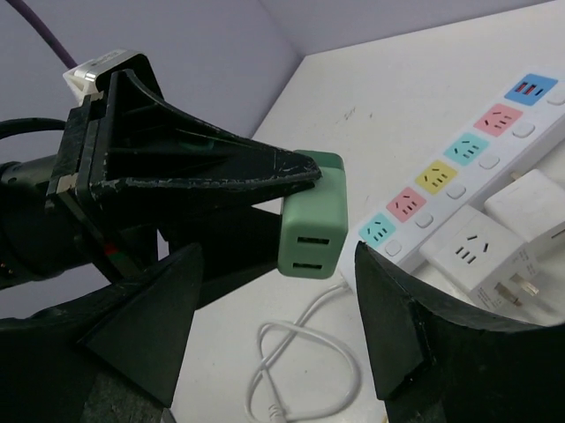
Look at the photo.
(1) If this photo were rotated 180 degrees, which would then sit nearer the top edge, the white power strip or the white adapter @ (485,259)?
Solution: the white adapter
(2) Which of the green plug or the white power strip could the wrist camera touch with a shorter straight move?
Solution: the green plug
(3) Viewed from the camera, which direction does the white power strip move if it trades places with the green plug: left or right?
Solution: left
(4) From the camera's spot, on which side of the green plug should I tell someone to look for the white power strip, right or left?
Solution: right
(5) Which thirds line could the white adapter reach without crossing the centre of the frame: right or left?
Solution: right
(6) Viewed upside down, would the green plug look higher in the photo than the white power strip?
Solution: yes
